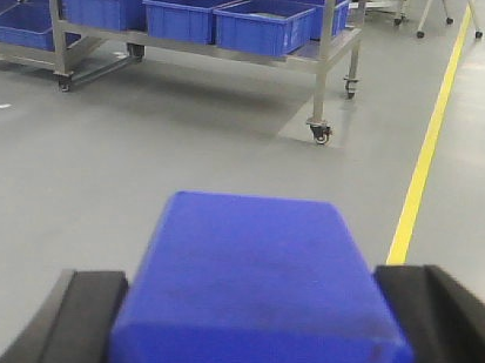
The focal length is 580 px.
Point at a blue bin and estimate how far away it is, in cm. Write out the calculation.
Pixel: (256, 337)
Edge pixels: (115, 321), (395, 321)
Size in pixels = 395 - 115 = 280 px
Real size: about 3.9 cm
Distance = focal length * real size / size in pixels = 580 * 3.9 / 280 = 8.1 cm
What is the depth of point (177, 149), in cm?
252.5
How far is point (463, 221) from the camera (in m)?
2.097
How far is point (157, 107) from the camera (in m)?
2.933
